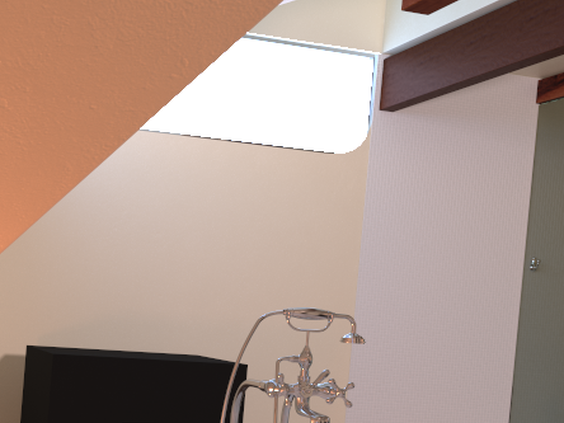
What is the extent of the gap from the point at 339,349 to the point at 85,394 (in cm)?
200

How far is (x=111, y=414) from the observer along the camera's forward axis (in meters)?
4.73

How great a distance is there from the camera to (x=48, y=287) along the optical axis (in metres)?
5.78

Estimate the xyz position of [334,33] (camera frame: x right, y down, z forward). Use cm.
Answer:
(29, -98, 648)

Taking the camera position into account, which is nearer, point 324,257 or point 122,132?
point 122,132

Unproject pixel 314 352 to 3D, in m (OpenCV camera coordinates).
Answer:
(0.18, 0.79, 6.28)

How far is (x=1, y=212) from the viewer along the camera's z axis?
6.11 ft

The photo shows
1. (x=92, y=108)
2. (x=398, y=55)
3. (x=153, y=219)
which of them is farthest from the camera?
(x=398, y=55)

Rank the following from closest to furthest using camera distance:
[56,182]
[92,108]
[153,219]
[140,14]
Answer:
[140,14] < [92,108] < [56,182] < [153,219]

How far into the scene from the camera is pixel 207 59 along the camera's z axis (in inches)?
63.5

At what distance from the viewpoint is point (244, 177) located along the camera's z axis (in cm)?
620

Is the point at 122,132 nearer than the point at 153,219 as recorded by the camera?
Yes

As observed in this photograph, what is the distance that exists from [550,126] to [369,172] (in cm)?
114

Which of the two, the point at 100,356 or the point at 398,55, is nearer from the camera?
the point at 100,356

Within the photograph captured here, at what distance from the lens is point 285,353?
6216 millimetres

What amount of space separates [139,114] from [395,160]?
491 cm

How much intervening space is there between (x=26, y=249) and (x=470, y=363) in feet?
8.76

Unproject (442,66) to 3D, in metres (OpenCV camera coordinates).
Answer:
(0.81, -0.72, 5.87)

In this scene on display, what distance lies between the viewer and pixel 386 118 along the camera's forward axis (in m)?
6.54

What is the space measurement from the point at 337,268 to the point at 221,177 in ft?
2.75

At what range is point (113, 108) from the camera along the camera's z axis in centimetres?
168

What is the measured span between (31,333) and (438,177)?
251 centimetres

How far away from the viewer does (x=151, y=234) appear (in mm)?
5994
